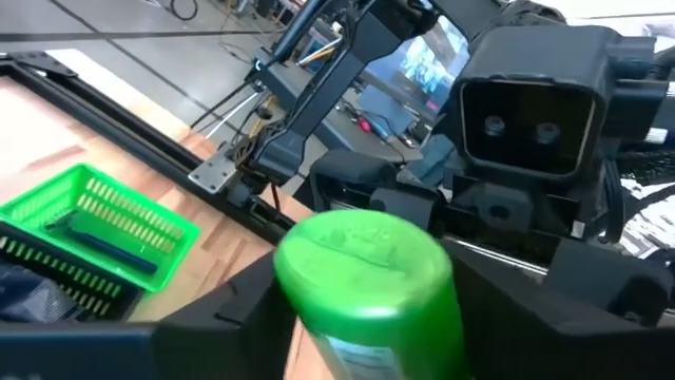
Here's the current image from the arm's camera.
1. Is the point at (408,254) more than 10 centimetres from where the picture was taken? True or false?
False.
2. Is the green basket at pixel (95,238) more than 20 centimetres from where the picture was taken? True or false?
True.
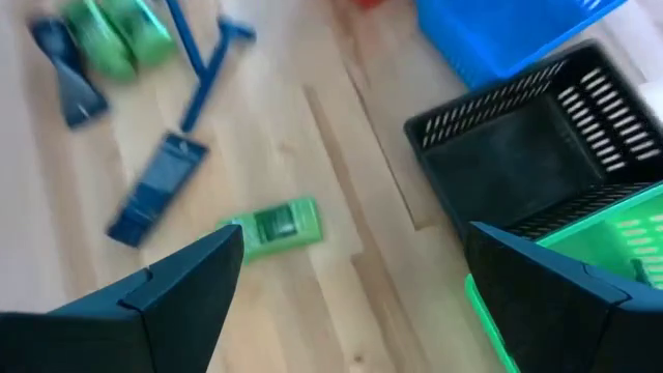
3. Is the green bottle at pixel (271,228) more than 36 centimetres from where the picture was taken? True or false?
False.
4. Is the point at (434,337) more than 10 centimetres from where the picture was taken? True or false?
True.
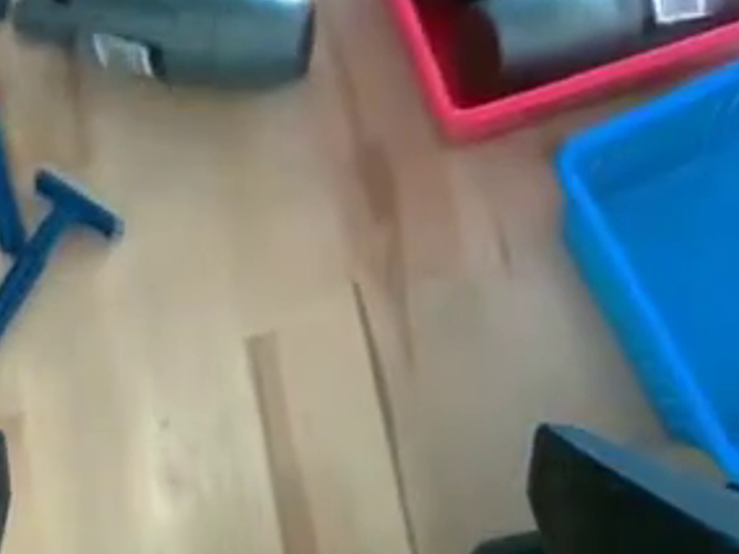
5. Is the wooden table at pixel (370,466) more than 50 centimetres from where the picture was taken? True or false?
False.
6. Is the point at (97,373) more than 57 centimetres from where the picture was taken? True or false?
False.
